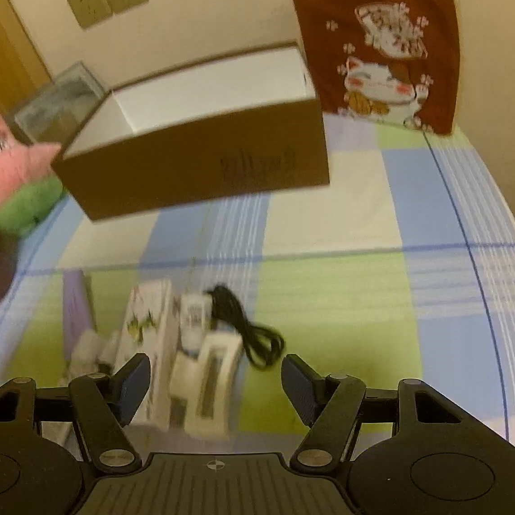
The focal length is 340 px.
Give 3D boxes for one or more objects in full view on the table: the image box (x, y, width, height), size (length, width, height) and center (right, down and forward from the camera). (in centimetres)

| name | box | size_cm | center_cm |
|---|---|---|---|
| black coiled cable | [206, 284, 79, 86] | [8.8, 3.2, 1.8] | [-1.2, 6.1, 29.5] |

